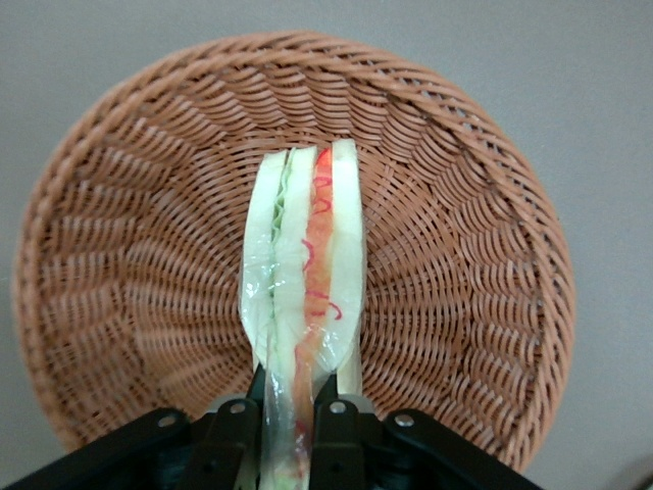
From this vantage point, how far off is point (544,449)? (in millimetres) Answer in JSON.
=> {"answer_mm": 268}
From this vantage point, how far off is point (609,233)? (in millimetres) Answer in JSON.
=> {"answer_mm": 240}
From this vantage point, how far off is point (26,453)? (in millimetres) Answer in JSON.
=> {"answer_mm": 293}
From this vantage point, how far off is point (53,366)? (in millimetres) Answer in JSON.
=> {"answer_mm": 226}
